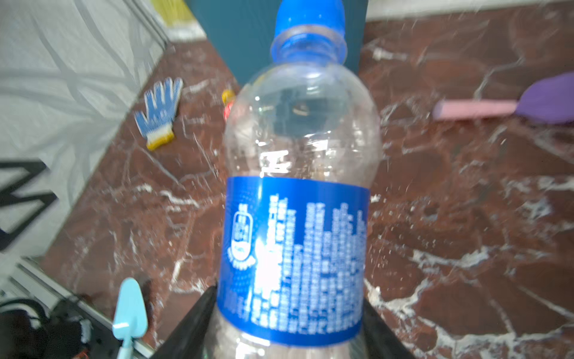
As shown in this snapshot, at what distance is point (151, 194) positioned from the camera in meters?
0.459

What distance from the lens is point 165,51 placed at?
676 millimetres

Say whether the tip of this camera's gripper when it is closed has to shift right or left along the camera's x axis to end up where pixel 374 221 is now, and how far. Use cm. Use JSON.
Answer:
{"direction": "right", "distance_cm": 14.5}

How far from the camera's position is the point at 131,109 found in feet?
2.000

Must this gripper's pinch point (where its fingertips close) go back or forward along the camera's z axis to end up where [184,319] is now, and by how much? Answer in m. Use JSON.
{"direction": "back", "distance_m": 0.026}

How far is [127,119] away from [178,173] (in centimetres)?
30.0

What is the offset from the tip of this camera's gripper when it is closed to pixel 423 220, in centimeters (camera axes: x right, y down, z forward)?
(20.6, 0.2, 19.3)

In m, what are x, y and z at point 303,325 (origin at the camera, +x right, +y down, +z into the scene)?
(0.007, 0.036, 0.054)

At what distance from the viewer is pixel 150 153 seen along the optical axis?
512 mm

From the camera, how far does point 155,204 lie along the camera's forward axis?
0.445 metres

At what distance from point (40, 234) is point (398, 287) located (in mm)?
829

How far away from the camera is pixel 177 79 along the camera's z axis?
0.591 m

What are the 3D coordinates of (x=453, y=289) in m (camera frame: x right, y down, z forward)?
(0.218, 0.126, 0.252)

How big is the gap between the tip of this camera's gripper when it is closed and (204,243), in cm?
31.8

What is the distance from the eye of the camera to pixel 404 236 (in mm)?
287

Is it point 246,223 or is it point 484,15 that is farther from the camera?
point 484,15

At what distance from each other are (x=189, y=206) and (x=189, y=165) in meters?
0.093

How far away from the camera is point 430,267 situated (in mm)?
266

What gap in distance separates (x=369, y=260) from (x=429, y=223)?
0.097 m

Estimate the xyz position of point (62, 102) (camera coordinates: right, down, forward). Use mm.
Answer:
(-576, -198, 538)

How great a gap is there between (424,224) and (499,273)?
3.45 inches

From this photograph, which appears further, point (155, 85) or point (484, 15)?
point (155, 85)

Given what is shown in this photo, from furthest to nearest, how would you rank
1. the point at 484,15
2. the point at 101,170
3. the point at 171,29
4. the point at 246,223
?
the point at 171,29 → the point at 101,170 → the point at 484,15 → the point at 246,223

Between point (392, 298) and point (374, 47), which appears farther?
point (374, 47)

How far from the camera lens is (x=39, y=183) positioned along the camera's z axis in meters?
0.521

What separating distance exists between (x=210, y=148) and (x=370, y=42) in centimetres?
41.0

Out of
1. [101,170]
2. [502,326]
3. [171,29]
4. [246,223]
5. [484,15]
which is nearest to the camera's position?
[246,223]
